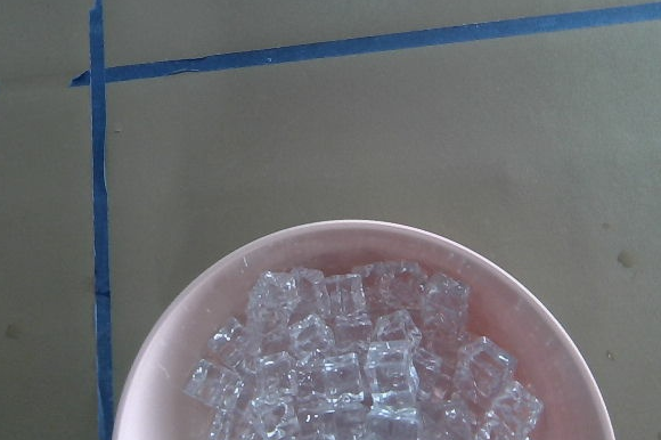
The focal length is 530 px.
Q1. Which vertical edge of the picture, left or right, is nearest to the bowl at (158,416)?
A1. left

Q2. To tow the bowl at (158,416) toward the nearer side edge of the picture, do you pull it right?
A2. no

